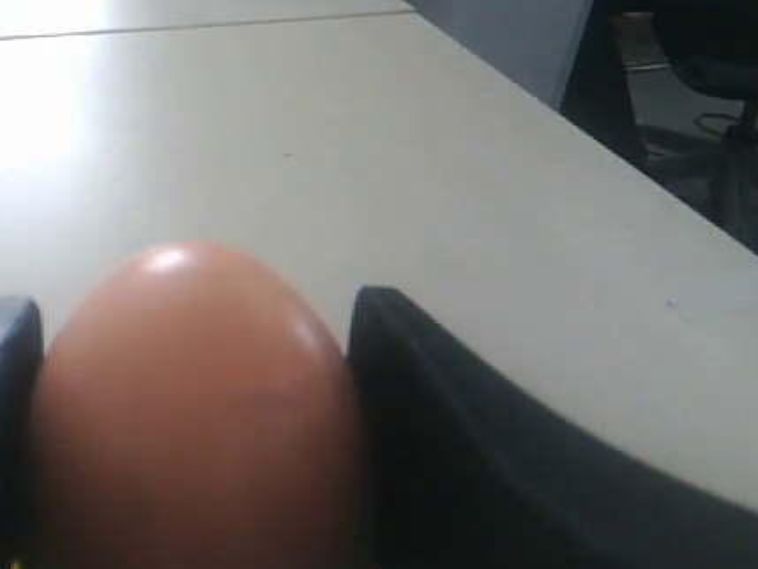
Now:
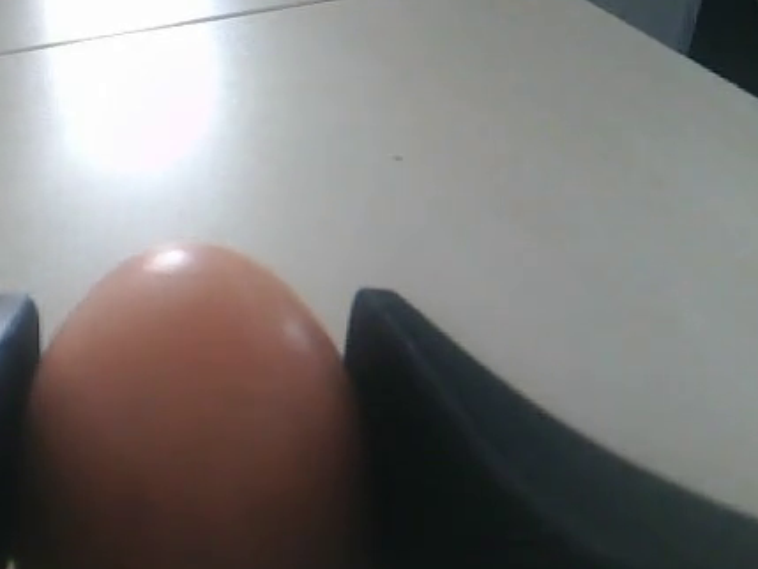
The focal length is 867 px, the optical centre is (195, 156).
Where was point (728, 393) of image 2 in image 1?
[532, 341]
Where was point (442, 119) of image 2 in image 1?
[334, 128]
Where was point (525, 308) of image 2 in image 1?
[386, 274]
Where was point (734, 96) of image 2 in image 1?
[569, 128]
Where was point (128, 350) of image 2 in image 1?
moved
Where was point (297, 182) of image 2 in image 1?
[209, 169]
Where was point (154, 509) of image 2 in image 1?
on the gripper
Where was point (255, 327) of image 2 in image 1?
moved
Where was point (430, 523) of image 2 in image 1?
on the gripper
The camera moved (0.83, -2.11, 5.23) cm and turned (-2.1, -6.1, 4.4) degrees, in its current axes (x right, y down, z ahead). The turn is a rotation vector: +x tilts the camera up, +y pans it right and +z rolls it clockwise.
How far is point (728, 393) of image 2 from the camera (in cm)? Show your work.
Same point in image 1: (532, 341)
Lens distortion: small
With the camera's turn undone = (532, 341) rotated by (2.1, 6.1, -4.4) degrees = (653, 285)
Parallax in y = 285 - 393 = -108 px
Pixels from centre = 285 - 156 = 129 px
Depth = (focal length * move down - pixels from centre * move ahead) / parallax = (867 * (-2.11) - 129 * 5.23) / (-108) = (-1829.37 - 674.67) / (-108) = -2504.04 / (-108) = 23.2 cm
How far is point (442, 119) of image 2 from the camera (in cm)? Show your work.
Same point in image 1: (334, 128)
Lens distortion: small
With the camera's turn undone = (334, 128) rotated by (2.1, 6.1, -4.4) degrees = (427, 81)
Parallax in y = 81 - 119 = -38 px
Pixels from centre = 81 - 156 = -75 px
Depth = (focal length * move down - pixels from centre * move ahead) / parallax = (867 * (-2.11) - (-75) * 5.23) / (-38) = (-1829.37 - (-392.25)) / (-38) = -1437.12 / (-38) = 37.8 cm
